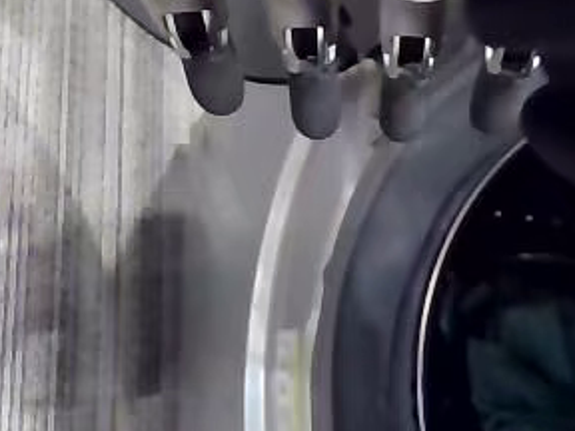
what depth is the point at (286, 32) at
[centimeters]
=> 17.0 centimeters, roughly.
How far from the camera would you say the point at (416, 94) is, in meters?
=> Somewhere near 0.189 meters.
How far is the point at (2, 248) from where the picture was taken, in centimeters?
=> Close to 62.7 centimeters.
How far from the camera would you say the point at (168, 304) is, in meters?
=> Roughly 0.664 meters from the viewpoint.
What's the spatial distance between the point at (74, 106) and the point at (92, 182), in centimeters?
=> About 7.7 centimeters.
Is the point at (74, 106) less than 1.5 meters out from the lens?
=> Yep.
